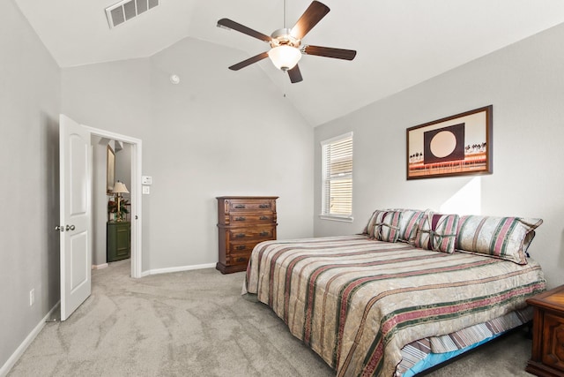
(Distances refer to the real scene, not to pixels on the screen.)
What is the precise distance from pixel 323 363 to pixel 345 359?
1.43ft

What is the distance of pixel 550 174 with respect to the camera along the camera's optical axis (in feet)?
7.88

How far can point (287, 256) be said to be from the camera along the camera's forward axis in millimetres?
2516

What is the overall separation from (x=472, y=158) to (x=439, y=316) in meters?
2.01

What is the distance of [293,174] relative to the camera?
17.8 feet

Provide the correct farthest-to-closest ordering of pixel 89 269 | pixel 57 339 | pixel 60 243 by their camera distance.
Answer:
pixel 89 269
pixel 60 243
pixel 57 339

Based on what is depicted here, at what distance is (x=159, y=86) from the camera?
4258mm

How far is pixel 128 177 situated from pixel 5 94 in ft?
17.3

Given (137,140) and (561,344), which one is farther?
(137,140)

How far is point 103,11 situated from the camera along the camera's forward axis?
105 inches

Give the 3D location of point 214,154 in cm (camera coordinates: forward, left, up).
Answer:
(471, 112, 56)

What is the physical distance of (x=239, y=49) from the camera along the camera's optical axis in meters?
4.90

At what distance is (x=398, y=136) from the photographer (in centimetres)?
380

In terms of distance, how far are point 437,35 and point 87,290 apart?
4691 millimetres

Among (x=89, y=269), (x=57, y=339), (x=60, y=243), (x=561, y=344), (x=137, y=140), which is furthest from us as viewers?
(x=137, y=140)

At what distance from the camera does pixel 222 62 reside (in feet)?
15.7

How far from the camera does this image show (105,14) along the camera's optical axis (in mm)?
2709

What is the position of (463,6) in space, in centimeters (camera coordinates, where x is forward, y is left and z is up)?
(257, -165, 164)

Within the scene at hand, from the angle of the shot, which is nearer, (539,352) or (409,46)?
(539,352)

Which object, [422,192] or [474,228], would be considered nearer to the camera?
[474,228]

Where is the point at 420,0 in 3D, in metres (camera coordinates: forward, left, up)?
(2.70, -1.32, 1.79)

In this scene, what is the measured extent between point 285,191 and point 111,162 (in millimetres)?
3706

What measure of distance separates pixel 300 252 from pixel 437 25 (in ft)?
8.53
